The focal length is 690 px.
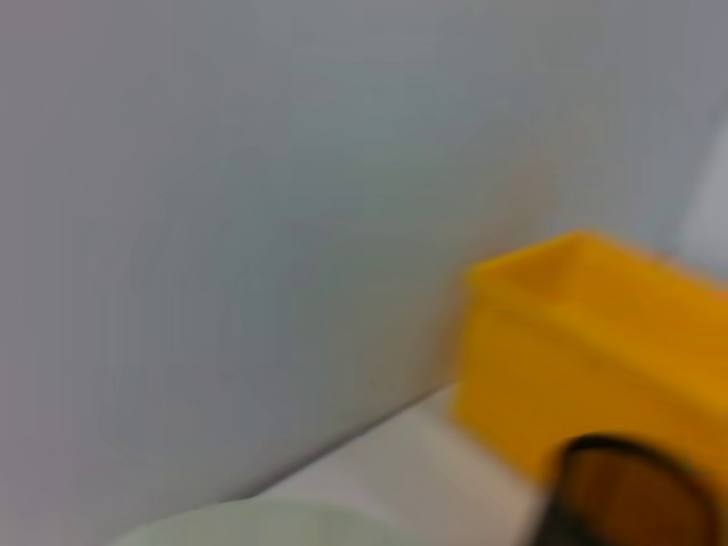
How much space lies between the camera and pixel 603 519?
365 millimetres

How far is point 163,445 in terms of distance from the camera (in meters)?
0.35

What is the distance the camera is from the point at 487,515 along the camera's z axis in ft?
1.41

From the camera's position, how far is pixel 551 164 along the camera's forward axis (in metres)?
0.51

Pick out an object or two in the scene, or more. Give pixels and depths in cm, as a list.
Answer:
- pen holder (625, 493): 35.7 cm
- yellow bin (603, 342): 39.7 cm

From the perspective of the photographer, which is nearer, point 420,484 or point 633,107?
point 420,484

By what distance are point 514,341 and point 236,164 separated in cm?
23.1

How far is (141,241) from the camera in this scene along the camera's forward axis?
28.8cm

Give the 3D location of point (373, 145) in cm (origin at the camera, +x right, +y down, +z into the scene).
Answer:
(0.9, -6.8, 36.2)

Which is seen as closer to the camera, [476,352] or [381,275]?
[381,275]

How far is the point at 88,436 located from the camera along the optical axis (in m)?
0.32

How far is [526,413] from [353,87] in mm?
248

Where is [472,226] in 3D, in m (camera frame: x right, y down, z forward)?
(0.079, -0.033, 0.471)

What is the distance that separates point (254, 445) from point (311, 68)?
8.61 inches

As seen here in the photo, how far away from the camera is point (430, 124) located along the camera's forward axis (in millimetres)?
387

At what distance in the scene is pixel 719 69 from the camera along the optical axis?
0.67m

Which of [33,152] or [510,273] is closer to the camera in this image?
[33,152]

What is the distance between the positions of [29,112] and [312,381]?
23.6 cm
